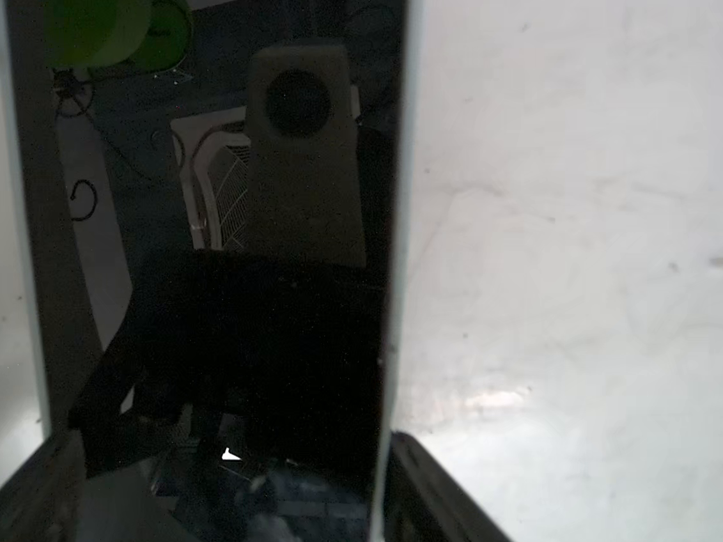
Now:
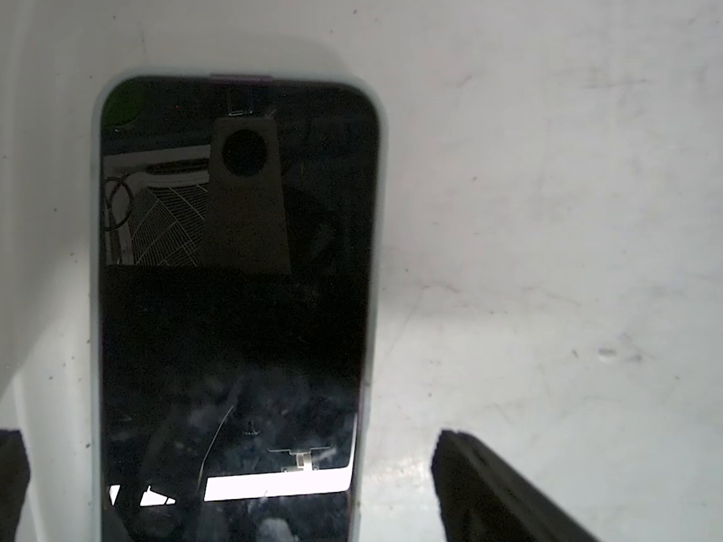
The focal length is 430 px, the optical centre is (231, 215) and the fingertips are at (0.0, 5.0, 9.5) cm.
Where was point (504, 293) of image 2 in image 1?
[570, 191]
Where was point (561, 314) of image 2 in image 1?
[654, 214]
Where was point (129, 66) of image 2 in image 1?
out of view
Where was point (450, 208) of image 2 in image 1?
[490, 74]
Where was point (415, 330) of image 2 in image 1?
[441, 253]
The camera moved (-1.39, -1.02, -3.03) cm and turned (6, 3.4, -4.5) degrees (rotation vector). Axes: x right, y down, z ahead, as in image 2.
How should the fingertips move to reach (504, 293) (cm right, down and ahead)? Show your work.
Match in image 1: (570, 191)
Lens distortion: small, but non-square pixels can throw off triangulation
Estimated depth ≈ 11.5 cm
Right of the camera = (x - centre x) × depth / focal length = (504 - 231) × 11.5 / 430 = 7.3 cm
Down from the camera = (y - centre y) × depth / focal length = (293 - 215) × 11.5 / 430 = 2.1 cm
From the fingertips = (right, down, depth) - fingertips = (7.3, 2.1, 11.5) - (0.0, 5.0, 9.5) = (7.3, -2.9, 2.0) cm
Is that point where the fingertips would close? no
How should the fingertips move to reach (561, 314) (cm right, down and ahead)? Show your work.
Match in image 1: (654, 214)
Lens distortion: small
With the camera's turn undone = (654, 214) rotated by (-6, -3.4, 4.5) degrees = (607, 289)
Disparity in x = 607 - 561 = 46 px
Pixels from centre = 607 - 231 = 376 px
Depth = (focal length × move right - pixels from centre × move ahead) / disparity = (430 × (-1.39) - 376 × (-3.03)) / 46 = (-597.7 - (-1139.28)) / 46 = 541.58 / 46 = 11.8 cm
Right of the camera ≈ 9.1 cm
Down from the camera ≈ 2.5 cm
From the fingertips = (right, down, depth) - fingertips = (9.1, 2.5, 11.8) - (0.0, 5.0, 9.5) = (9.1, -2.5, 2.3) cm
Is that point where the fingertips would close? no
